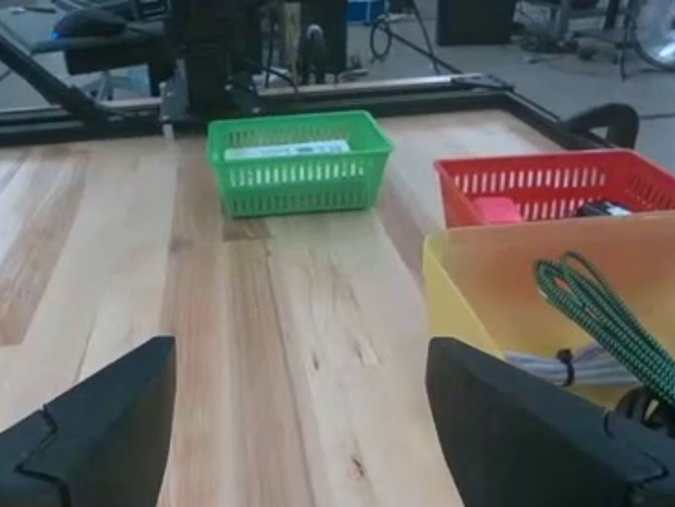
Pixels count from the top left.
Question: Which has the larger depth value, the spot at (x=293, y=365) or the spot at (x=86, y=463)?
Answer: The spot at (x=293, y=365)

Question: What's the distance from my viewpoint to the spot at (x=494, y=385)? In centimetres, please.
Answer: 8.8 centimetres

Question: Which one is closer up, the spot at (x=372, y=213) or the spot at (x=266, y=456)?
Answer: The spot at (x=266, y=456)

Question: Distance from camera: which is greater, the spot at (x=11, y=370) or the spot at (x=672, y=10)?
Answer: The spot at (x=672, y=10)

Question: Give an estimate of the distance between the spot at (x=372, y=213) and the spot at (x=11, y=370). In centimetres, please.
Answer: 30.8 centimetres

